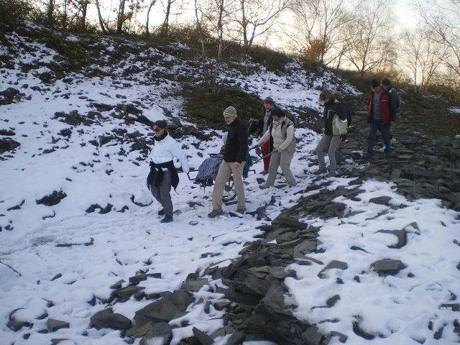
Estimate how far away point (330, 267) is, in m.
3.785
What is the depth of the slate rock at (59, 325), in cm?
367.6
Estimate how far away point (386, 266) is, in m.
3.633
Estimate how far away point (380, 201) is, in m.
5.598
